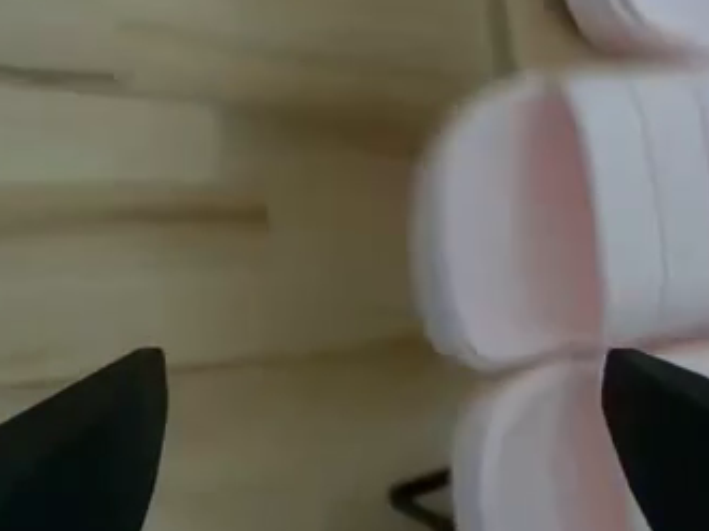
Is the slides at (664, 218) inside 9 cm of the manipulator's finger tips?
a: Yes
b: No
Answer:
b: No
